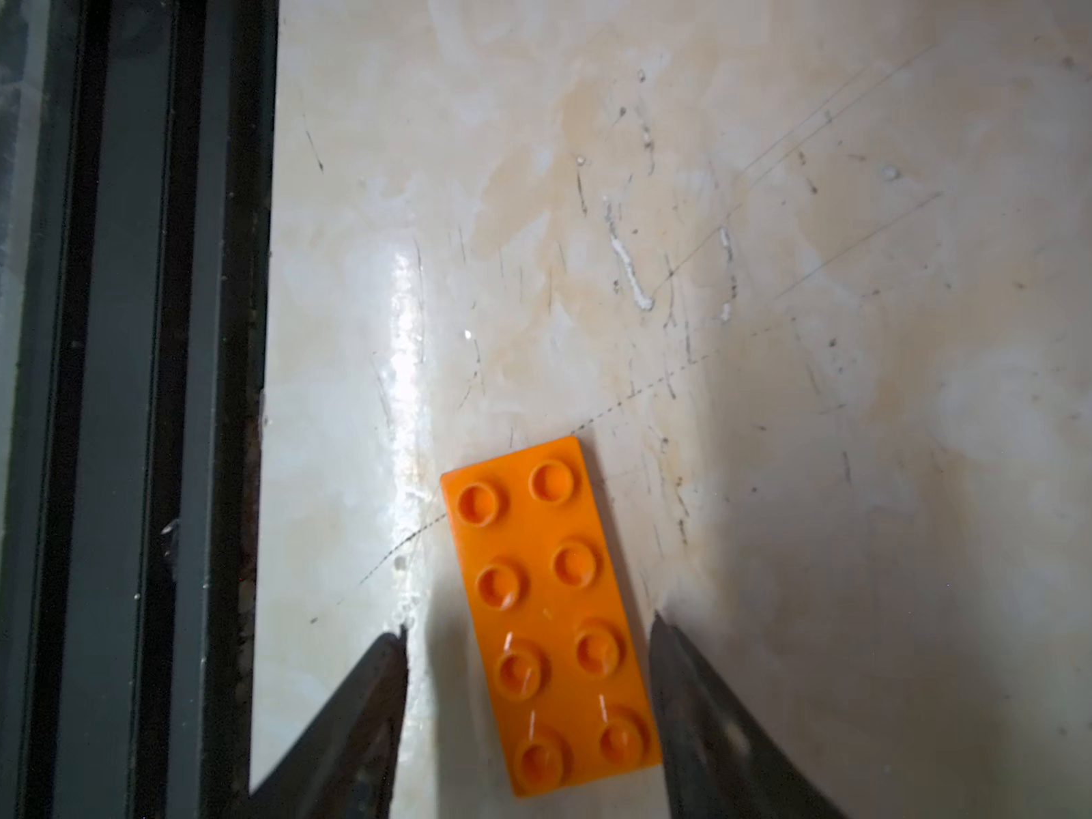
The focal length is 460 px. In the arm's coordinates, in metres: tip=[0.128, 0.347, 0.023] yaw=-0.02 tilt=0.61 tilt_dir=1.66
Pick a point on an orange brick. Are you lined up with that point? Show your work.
Orange brick: pixel (551, 618)
Going straight down, the gripper lands at: (530, 656)
Gap right in the image ≈ 0.005 m
Gap up in the image ≈ 0.007 m
Image right, in the arm's axes = (cos(yaw), sin(yaw)) = (cos(-0.02), sin(-0.02)) = (1.000, -0.020)
Image up, in the arm's axes = (-sin(yaw), cos(yaw)) = (0.020, 1.000)
Move = gap right × image right + gap up × image up = 0.005 × (1.000, -0.020) + 0.007 × (0.020, 1.000) = (0.005, 0.007) m
Target = tip + move = (0.128, 0.347) + (0.005, 0.007) = (0.133, 0.354) m
Length of the move = √(0.005² + 0.007²) = 0.009 m
Lined up (within 0.02 m)? 0.009 < 0.02, so yes
